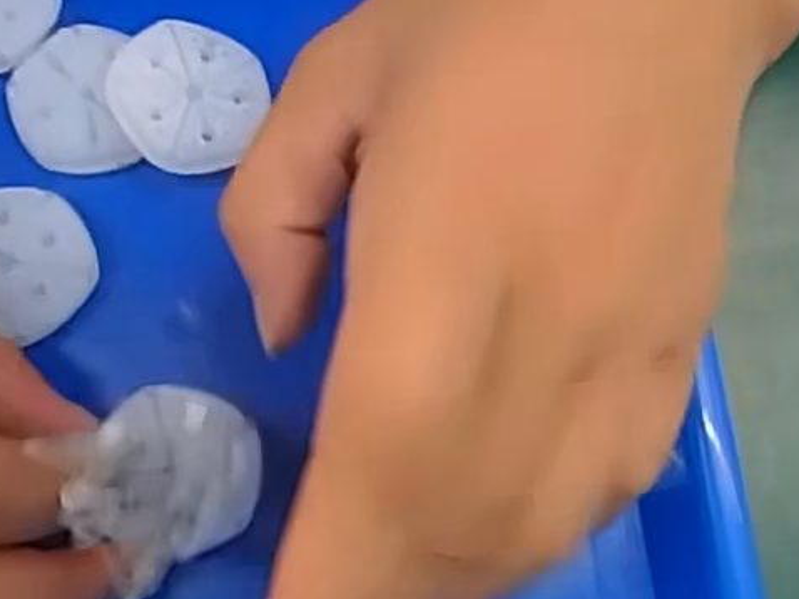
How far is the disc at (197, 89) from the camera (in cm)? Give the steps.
Opposite edges: (104, 97), (270, 97)
Physical size ~ 4.2 cm
Size in the image = 270 - 104 = 166 px
Focal length ~ 1000 px
Depth = focal length * physical size / size in the image = 1000 * 4.2 / 166 = 25.3 cm
